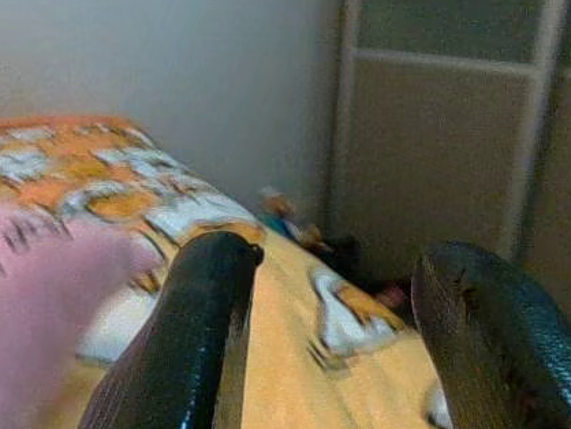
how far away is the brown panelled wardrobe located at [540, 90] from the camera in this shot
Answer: It's 96.5 centimeters away.
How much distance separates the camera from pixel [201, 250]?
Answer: It's roughly 8.9 centimeters from the lens.
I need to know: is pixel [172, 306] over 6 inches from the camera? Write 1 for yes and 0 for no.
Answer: 0
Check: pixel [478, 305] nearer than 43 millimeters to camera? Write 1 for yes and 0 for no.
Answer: 0
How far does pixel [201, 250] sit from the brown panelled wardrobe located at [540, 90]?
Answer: Estimated: 101.8 centimeters.
